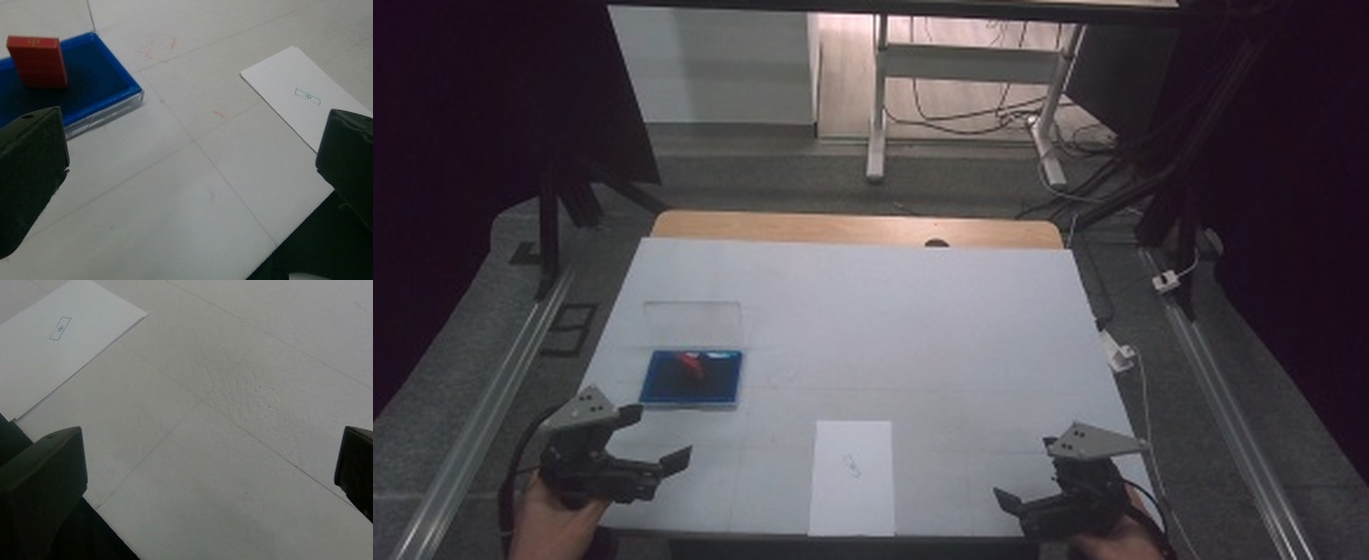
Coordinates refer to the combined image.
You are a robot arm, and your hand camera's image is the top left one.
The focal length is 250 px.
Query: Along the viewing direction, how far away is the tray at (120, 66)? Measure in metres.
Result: 0.229
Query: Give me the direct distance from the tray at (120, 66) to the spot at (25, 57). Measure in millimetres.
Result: 79
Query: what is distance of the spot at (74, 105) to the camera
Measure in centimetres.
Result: 20.0
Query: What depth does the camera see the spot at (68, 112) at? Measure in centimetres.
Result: 19.5
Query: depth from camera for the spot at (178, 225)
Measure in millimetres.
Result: 187
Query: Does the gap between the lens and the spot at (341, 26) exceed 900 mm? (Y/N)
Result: N
